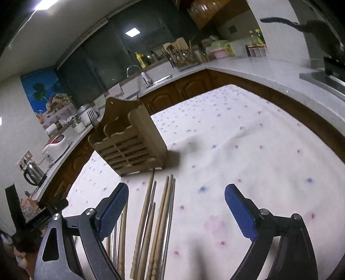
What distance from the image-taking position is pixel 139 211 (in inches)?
8.66

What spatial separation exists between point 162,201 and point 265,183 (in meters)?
0.17

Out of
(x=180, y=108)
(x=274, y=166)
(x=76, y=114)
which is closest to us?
(x=274, y=166)

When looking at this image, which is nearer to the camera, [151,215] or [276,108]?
[151,215]

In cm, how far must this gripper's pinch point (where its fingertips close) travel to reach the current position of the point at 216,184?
9.6

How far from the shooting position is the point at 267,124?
0.769ft

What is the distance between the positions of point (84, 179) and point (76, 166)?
82.6 centimetres

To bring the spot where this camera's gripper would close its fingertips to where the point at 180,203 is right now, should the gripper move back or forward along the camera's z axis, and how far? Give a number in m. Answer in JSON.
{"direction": "forward", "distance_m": 0.071}

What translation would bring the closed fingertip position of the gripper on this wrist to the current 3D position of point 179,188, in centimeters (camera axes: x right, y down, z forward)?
(0.6, 3.5, 9.6)

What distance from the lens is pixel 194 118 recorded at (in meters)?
0.40

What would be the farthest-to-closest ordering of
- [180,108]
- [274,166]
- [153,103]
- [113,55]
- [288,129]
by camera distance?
[113,55] > [153,103] > [180,108] > [288,129] > [274,166]

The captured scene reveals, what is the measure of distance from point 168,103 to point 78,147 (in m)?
1.04

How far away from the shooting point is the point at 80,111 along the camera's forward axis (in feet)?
4.90

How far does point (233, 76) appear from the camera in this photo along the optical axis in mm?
575

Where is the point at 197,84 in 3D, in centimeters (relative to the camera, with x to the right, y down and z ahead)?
(21.1, -61.3, 117.1)

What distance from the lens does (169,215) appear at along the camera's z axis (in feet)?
0.63

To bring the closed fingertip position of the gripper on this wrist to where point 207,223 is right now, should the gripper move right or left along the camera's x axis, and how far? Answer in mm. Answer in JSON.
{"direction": "right", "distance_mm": 43}

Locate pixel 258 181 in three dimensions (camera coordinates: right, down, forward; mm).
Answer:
(121, 50, 164)

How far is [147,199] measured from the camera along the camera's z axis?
0.23 meters

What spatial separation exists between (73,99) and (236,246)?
2.77m

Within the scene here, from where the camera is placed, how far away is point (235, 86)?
1.536 ft

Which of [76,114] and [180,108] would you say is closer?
[180,108]

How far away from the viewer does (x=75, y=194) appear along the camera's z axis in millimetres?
368

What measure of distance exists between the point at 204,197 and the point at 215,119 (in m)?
0.23

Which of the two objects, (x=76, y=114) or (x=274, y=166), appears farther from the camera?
(x=76, y=114)

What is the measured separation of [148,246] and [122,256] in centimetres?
5.4

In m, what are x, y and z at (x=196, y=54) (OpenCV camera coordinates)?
(0.264, -1.148, 1.327)
